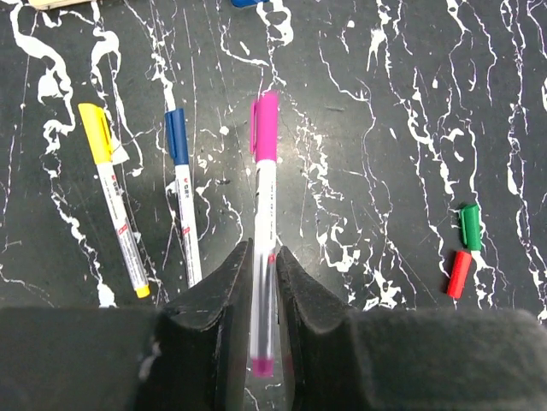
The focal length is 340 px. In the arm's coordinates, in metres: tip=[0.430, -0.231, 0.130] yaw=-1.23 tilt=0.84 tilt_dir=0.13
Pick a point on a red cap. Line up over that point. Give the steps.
Red cap: at (462, 263)
Where the gripper would land: (261, 248)
Gap right in the picture ≈ 0.204 m
Gap up in the picture ≈ -0.039 m
Picture right, in the arm's axes = (cos(yaw), sin(yaw)) = (cos(-1.23), sin(-1.23)) = (0.334, -0.942)
Picture up, in the arm's axes = (-sin(yaw), cos(yaw)) = (0.942, 0.334)
Move = gap right × picture right + gap up × picture up = 0.204 × (0.334, -0.942) + (-0.039) × (0.942, 0.334) = (0.031, -0.205) m
Goal = tip + move = (0.430, -0.231) + (0.031, -0.205) = (0.461, -0.436) m
Length of the move = √(0.031² + (-0.205)²) = 0.207 m
Already lined up (within 0.02 m)? 0.207 ≥ 0.02, so no
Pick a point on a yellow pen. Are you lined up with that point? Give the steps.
Yellow pen: at (94, 119)
Where the gripper would land: (261, 248)
Gap right in the picture ≈ -0.096 m
Gap up in the picture ≈ 0.073 m
Picture right, in the arm's axes = (cos(yaw), sin(yaw)) = (cos(-1.23), sin(-1.23)) = (0.334, -0.942)
Picture up, in the arm's axes = (-sin(yaw), cos(yaw)) = (0.942, 0.334)
Move = gap right × picture right + gap up × picture up = -0.096 × (0.334, -0.942) + 0.073 × (0.942, 0.334) = (0.037, 0.115) m
Goal = tip + move = (0.430, -0.231) + (0.037, 0.115) = (0.467, -0.116) m
Length of the move = √(0.037² + 0.115²) = 0.121 m
Lined up (within 0.02 m)? 0.121 ≥ 0.02, so no
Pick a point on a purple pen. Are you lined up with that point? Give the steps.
Purple pen: at (265, 323)
Where the gripper would land: (261, 248)
Gap right in the picture ≈ 0.000 m
Gap up in the picture ≈ -0.033 m
Picture right, in the arm's axes = (cos(yaw), sin(yaw)) = (cos(-1.23), sin(-1.23)) = (0.334, -0.942)
Picture up, in the arm's axes = (-sin(yaw), cos(yaw)) = (0.942, 0.334)
Move = gap right × picture right + gap up × picture up = 0.000 × (0.334, -0.942) + (-0.033) × (0.942, 0.334) = (-0.031, -0.011) m
Goal = tip + move = (0.430, -0.231) + (-0.031, -0.011) = (0.399, -0.242) m
Length of the move = √((-0.031)² + (-0.011)²) = 0.033 m
Lined up (within 0.02 m)? 0.033 ≥ 0.02, so no
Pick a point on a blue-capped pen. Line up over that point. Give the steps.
Blue-capped pen: at (175, 126)
Where the gripper would land: (261, 248)
Gap right in the picture ≈ -0.042 m
Gap up in the picture ≈ 0.071 m
Picture right, in the arm's axes = (cos(yaw), sin(yaw)) = (cos(-1.23), sin(-1.23)) = (0.334, -0.942)
Picture up, in the arm's axes = (-sin(yaw), cos(yaw)) = (0.942, 0.334)
Move = gap right × picture right + gap up × picture up = -0.042 × (0.334, -0.942) + 0.071 × (0.942, 0.334) = (0.053, 0.063) m
Goal = tip + move = (0.430, -0.231) + (0.053, 0.063) = (0.483, -0.168) m
Length of the move = √(0.053² + 0.063²) = 0.082 m
Already lined up (within 0.02 m)? 0.082 ≥ 0.02, so no
